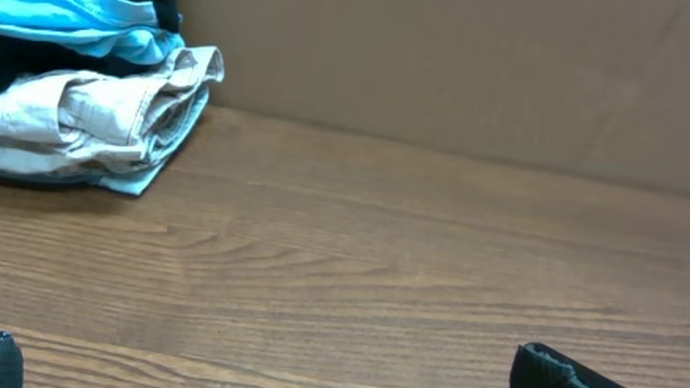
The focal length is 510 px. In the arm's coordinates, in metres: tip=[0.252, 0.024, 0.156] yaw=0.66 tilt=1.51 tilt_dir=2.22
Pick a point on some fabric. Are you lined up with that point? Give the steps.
Fabric: at (84, 125)
Going straight down, the gripper lands: below the picture
Error right in the picture ≈ -0.116 m
Error up in the picture ≈ 0.266 m
Picture right, in the arm's axes = (cos(yaw), sin(yaw)) = (cos(0.66), sin(0.66)) = (0.790, 0.613)
Picture up, in the arm's axes = (-sin(yaw), cos(yaw)) = (-0.613, 0.790)
Move = error right × picture right + error up × picture up = -0.116 × (0.790, 0.613) + 0.266 × (-0.613, 0.790) = (-0.255, 0.139) m
Target = tip + move = (0.252, 0.024) + (-0.255, 0.139) = (-0.003, 0.163) m
Length of the move = √((-0.255)² + 0.139²) = 0.290 m
Lined up (within 0.02 m)? 0.290 ≥ 0.02, so no
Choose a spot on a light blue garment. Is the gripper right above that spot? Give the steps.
Light blue garment: at (38, 5)
Going straight down, the gripper lands: below the picture
Error right in the picture ≈ -0.155 m
Error up in the picture ≈ 0.290 m
Picture right, in the arm's axes = (cos(yaw), sin(yaw)) = (cos(0.66), sin(0.66)) = (0.790, 0.613)
Picture up, in the arm's axes = (-sin(yaw), cos(yaw)) = (-0.613, 0.790)
Move = error right × picture right + error up × picture up = -0.155 × (0.790, 0.613) + 0.290 × (-0.613, 0.790) = (-0.300, 0.134) m
Target = tip + move = (0.252, 0.024) + (-0.300, 0.134) = (-0.048, 0.158) m
Length of the move = √((-0.300)² + 0.134²) = 0.329 m
Lined up (within 0.02 m)? 0.329 ≥ 0.02, so no
